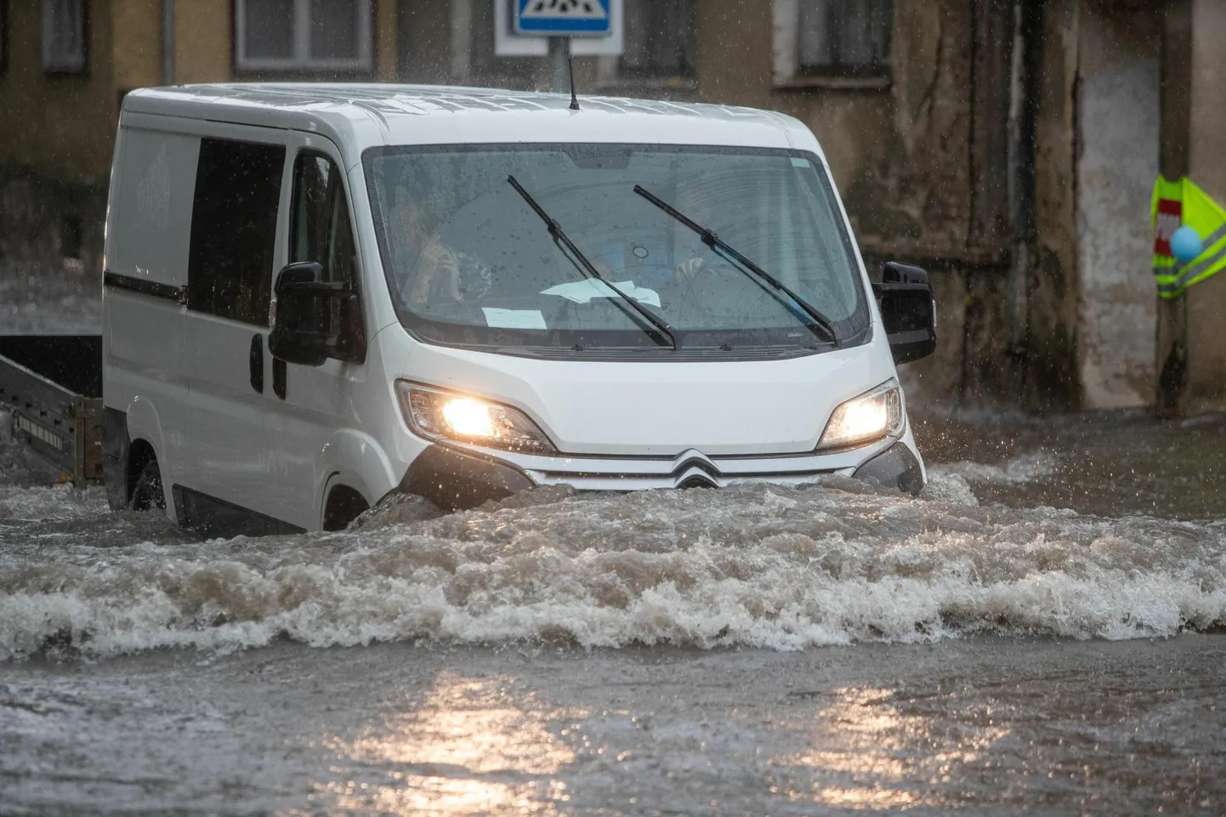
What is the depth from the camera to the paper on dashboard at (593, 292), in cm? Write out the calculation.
Opposite edges: (540, 291), (660, 298)
Physical size across the line of sight ~ 40.1 cm
Apparent size = sqrt((660 - 540)**2 + (298 - 291)**2) = 120 px
Focal length ~ 4730 px
Depth = focal length * physical size / apparent size = 4730 * 40.1 / 120 = 1580.6 cm
